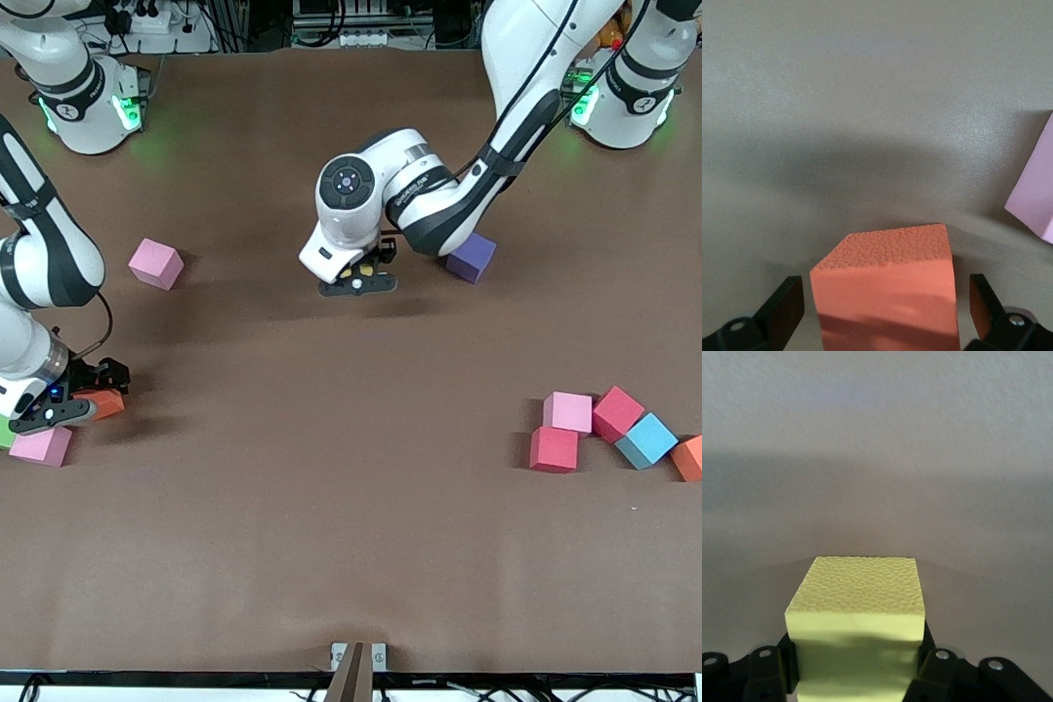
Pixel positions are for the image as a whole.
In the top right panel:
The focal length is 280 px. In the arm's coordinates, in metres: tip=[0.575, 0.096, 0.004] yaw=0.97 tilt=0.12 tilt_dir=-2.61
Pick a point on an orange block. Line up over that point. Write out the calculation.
Orange block: at (885, 275)
Where the gripper would land: (886, 279)
Gap right in the image ≈ 0.009 m
Gap up in the image ≈ 0.026 m
Image right, in the arm's axes = (cos(yaw), sin(yaw)) = (cos(0.97), sin(0.97)) = (0.565, 0.825)
Image up, in the arm's axes = (-sin(yaw), cos(yaw)) = (-0.825, 0.565)
Move = gap right × image right + gap up × image up = 0.009 × (0.565, 0.825) + 0.026 × (-0.825, 0.565) = (-0.016, 0.022) m
Target = tip + move = (0.575, 0.096) + (-0.016, 0.022) = (0.559, 0.118) m
Length of the move = √((-0.016)² + 0.022²) = 0.027 m
Already lined up (within 0.02 m)? 0.027 ≥ 0.02, so no
